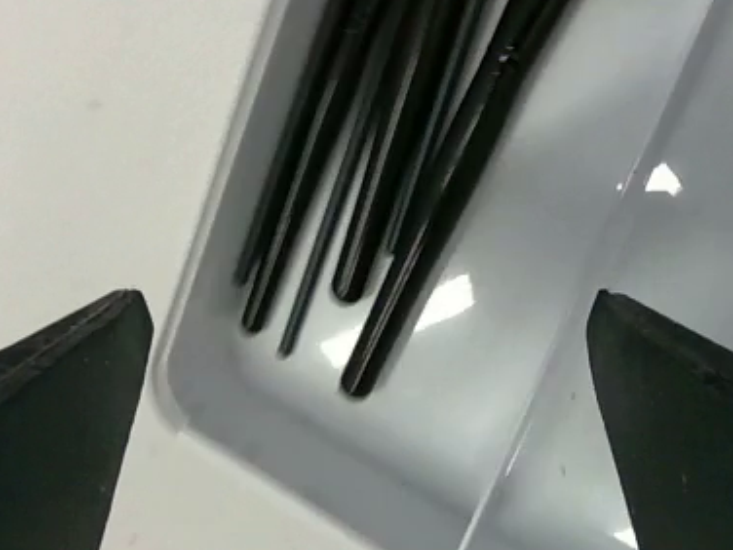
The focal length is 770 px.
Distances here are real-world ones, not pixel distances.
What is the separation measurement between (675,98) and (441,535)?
0.454 ft

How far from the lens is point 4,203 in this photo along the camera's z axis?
0.307m

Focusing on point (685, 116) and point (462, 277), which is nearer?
point (685, 116)

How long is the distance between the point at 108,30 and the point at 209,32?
45mm

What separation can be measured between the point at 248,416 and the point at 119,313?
0.391 ft

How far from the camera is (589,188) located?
8.31 inches

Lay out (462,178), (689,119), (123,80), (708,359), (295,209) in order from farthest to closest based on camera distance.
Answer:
(123,80) → (295,209) → (462,178) → (689,119) → (708,359)

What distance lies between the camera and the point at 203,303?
0.239 metres

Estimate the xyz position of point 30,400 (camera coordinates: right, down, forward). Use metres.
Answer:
(-0.044, 0.016, 0.102)

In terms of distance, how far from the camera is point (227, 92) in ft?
0.845

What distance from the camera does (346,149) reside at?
0.235 m

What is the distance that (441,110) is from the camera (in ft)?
0.720

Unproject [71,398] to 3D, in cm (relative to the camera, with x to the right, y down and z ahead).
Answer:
(-4.4, 1.8, 11.6)

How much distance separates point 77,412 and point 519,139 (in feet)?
0.474

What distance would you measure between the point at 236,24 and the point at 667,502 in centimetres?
20.2

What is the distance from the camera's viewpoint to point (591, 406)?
221 mm

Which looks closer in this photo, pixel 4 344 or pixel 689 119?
pixel 689 119

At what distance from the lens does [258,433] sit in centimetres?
24.3

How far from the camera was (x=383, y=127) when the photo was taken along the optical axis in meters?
0.224

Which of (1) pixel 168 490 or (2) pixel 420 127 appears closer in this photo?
(2) pixel 420 127

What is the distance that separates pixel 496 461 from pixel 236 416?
0.081 meters

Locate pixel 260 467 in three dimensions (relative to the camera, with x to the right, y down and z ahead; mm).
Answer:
(-31, 55, 228)

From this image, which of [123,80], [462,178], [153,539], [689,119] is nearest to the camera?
[689,119]
